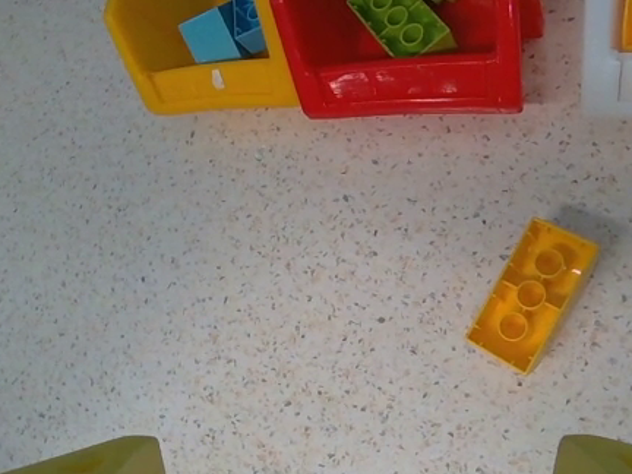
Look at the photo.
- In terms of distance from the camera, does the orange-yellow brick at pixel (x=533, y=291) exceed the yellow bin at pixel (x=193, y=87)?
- No.
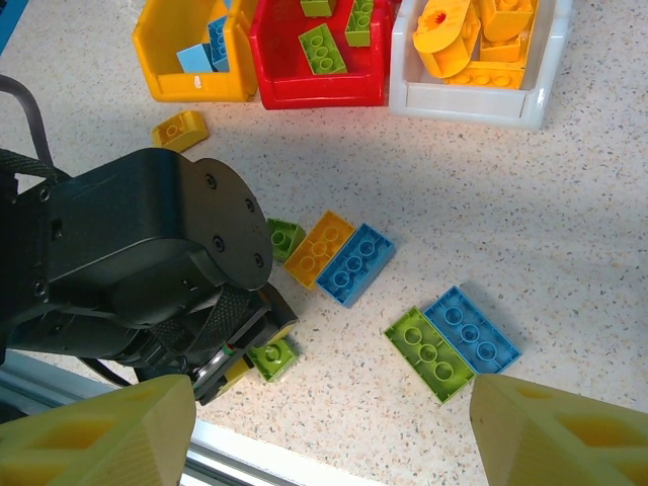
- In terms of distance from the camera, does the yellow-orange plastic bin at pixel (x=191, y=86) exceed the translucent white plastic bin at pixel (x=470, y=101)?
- Yes.
